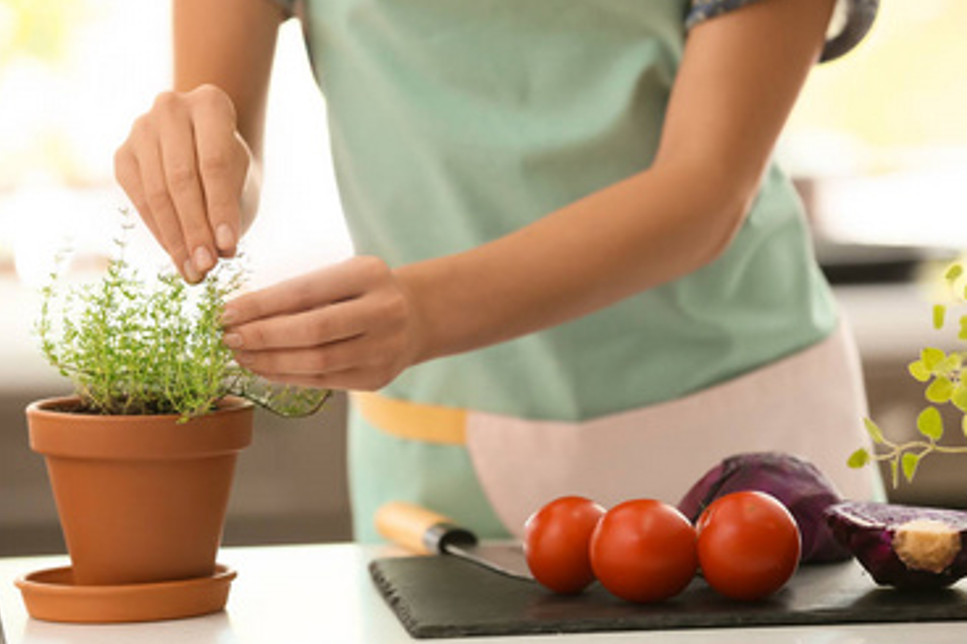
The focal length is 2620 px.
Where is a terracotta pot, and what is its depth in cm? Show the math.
Location: (140, 487)
Opposite edges: (48, 474), (227, 500)
Size in the image = √((227 - 48)² + (500 - 474)²) = 181 px
Real size ≈ 10.7 cm
Depth = focal length · real size / size in the image = 2620 · 10.7 / 181 = 154.9 cm
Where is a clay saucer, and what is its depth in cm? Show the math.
Location: (122, 598)
Opposite edges: (24, 600), (227, 598)
Size in the image = √((227 - 24)² + (600 - 598)²) = 203 px
Real size ≈ 12.0 cm
Depth = focal length · real size / size in the image = 2620 · 12.0 / 203 = 154.9 cm
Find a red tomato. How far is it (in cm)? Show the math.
Location: (645, 550)
Opposite edges: (589, 545), (695, 558)
Size in the image = √((695 - 589)² + (558 - 545)²) = 107 px
Real size ≈ 6.2 cm
Depth = focal length · real size / size in the image = 2620 · 6.2 / 107 = 151.8 cm
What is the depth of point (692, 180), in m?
1.751
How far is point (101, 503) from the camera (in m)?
1.549
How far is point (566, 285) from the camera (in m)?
1.699
